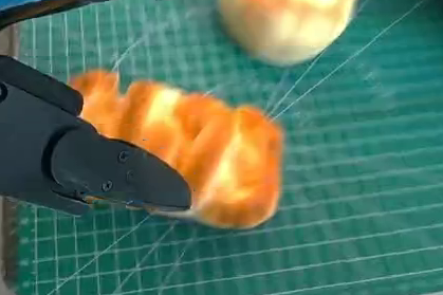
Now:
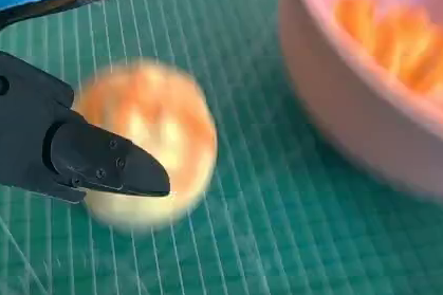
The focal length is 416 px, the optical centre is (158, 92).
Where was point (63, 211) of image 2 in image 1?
[227, 50]
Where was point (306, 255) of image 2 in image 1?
[431, 85]
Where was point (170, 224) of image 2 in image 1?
[315, 61]
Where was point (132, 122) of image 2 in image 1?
out of view
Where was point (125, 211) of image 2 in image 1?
[288, 41]
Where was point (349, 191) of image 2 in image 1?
out of view
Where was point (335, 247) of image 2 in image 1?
out of view
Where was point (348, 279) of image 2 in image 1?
out of view
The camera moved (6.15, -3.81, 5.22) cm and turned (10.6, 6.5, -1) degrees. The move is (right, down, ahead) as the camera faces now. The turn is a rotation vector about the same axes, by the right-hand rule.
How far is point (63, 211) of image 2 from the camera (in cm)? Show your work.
Match in image 1: (227, 50)
Lens distortion: small
Corrected for the turn = (227, 50) rotated by (-10.6, -6.5, 1) degrees = (179, 128)
Disparity in x = 179 - 63 = 116 px
Pixels from centre = 179 - 158 = 21 px
Depth = (focal length · move right - pixels from centre · move ahead) / disparity = (416 · 6.15 - 21 · 5.22) / 116 = (2558.4 - 109.62) / 116 = 2448.78 / 116 = 21.1 cm
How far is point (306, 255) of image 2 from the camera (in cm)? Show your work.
Match in image 1: (431, 85)
Lens distortion: small
Corrected for the turn = (431, 85) rotated by (-10.6, -6.5, 1) degrees = (371, 165)
Disparity in y = 165 - 255 = -90 px
Pixels from centre = 165 - 92 = 73 px
Depth = (focal length · move down - pixels from centre · move ahead) / disparity = (416 · (-3.81) - 73 · 5.22) / (-90) = (-1584.96 - 381.06) / (-90) = -1966.02 / (-90) = 21.8 cm
